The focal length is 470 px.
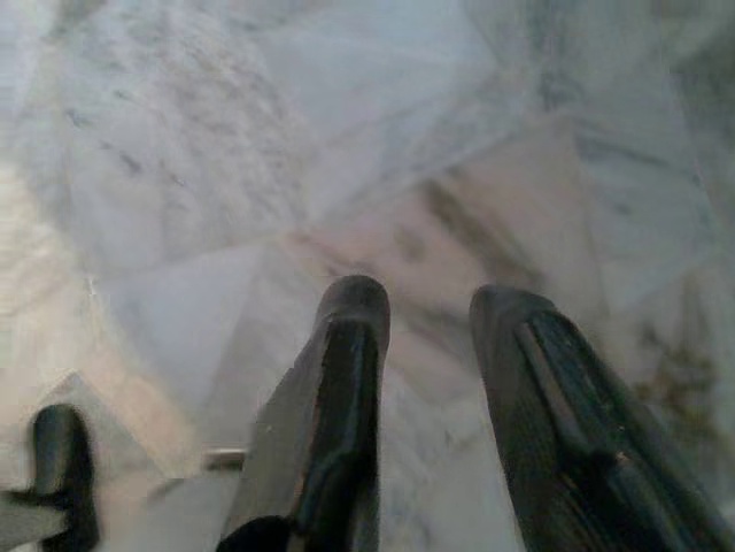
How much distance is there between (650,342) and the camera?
27.23 inches

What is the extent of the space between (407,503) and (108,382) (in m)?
0.429

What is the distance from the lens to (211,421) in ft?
2.019

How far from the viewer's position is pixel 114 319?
2.049ft

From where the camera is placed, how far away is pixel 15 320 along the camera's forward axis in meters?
0.617

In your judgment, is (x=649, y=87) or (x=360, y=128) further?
(x=649, y=87)

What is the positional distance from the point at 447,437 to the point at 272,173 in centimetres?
44.1

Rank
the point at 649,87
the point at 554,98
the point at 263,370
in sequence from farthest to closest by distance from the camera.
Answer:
1. the point at 649,87
2. the point at 554,98
3. the point at 263,370

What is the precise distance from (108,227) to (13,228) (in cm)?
12.7

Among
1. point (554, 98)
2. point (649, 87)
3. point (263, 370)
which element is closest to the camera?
point (263, 370)

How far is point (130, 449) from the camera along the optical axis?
60.6cm

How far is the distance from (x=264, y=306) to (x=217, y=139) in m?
0.249

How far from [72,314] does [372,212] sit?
1.414 ft

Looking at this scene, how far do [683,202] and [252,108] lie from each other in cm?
74.8

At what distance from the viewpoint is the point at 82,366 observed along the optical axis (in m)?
0.615

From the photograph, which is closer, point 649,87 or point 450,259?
point 450,259

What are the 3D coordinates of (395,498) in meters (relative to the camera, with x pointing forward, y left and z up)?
(0.617, -0.038, -0.303)

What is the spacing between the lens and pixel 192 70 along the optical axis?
2.209 feet

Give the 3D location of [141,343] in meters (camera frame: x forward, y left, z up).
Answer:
(0.623, 0.303, -0.097)

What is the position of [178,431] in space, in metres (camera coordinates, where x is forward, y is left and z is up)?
(0.612, 0.249, -0.212)

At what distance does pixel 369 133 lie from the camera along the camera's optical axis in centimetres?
67.4

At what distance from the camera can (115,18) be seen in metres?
0.677
